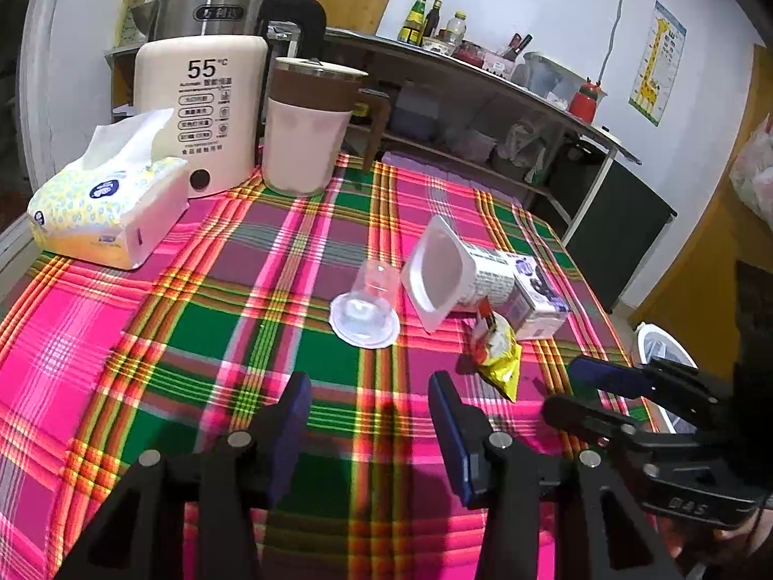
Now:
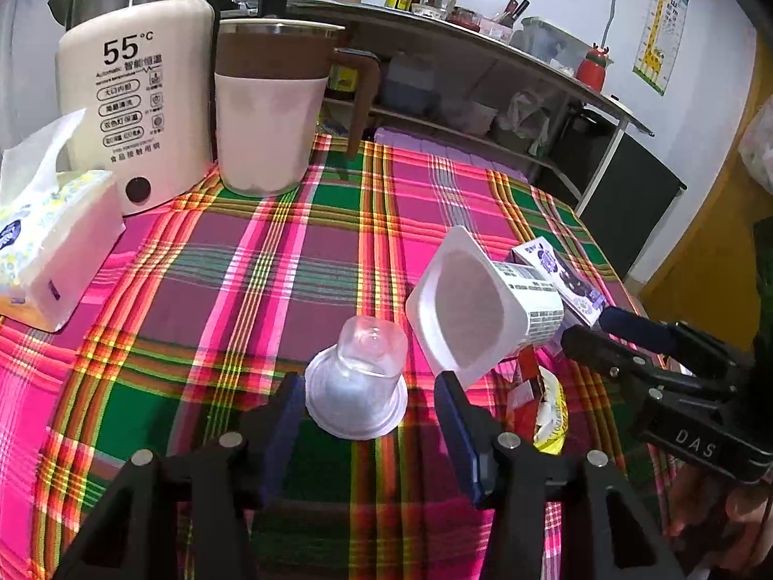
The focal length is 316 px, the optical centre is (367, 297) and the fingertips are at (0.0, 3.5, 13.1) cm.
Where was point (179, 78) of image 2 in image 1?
[242, 97]
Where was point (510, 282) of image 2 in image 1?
[470, 251]
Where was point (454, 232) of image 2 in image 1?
[435, 219]
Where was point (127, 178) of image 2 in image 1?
[192, 169]
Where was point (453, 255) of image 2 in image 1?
[434, 235]
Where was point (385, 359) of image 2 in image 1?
[384, 299]
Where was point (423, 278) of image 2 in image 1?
[413, 252]
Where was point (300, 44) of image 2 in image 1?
[335, 85]
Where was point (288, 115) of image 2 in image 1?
[322, 135]
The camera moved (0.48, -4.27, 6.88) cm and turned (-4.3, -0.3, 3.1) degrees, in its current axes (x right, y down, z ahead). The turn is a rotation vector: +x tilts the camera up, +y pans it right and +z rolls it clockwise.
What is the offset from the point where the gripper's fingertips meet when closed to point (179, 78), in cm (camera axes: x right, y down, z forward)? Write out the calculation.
In image 1: (242, 97)
Lens distortion: too large to triangulate
Estimated depth ~ 14.7 cm
Right of the camera ~ -12.8 cm
Down from the camera ~ -15.0 cm
Offset = (right, down, depth) - fingertips = (-12.8, -15.0, 14.7) - (0.0, 3.5, 13.1) = (-12.8, -18.5, 1.6) cm
Between the fingers? no
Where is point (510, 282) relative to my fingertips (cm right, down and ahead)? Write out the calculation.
In image 1: (470, 251)
Lens distortion: small
Without the rotation = (470, 251) rotated by (4.3, 0.3, -3.1) degrees = (470, 221)
Disparity in y = 221 - 282 = -61 px
Pixels from centre = 221 - 297 = -76 px
Depth = (focal length * move down - pixels from centre * move ahead) / disparity = (316 * (-4.27) - (-76) * 6.88) / (-61) = (-1349.32 - (-522.88)) / (-61) = -826.44 / (-61) = 13.5 cm
Right of the camera ~ 6.6 cm
Down from the camera ~ -0.7 cm
Offset = (right, down, depth) - fingertips = (6.6, -0.7, 13.5) - (0.0, 3.5, 13.1) = (6.6, -4.2, 0.4) cm
Between the fingers? no
